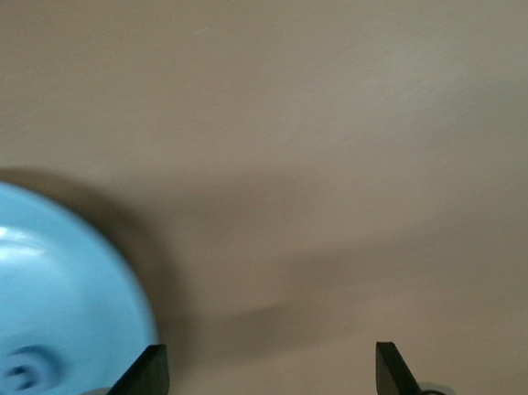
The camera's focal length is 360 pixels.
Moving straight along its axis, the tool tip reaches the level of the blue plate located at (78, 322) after 5.4 centimetres.
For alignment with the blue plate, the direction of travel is left.
